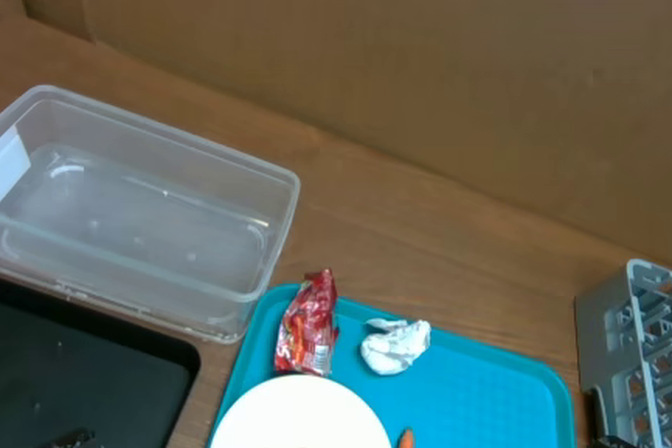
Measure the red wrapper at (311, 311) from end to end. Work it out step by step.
Actual size: about 11.4 cm
Endpoints: (301, 370), (318, 273)
Size in the image = sqrt((318 - 301)^2 + (370 - 273)^2) = 98 px
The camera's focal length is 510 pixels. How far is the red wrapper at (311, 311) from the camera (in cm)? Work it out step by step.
Distance = focal length * actual size / size in the image = 510 * 11.4 / 98 = 59.3 cm
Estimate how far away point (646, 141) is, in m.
0.693
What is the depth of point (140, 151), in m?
0.597
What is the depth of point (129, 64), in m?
0.753
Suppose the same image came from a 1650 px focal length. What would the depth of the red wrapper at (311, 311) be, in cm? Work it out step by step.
Distance = focal length * actual size / size in the image = 1650 * 11.4 / 98 = 191.9 cm
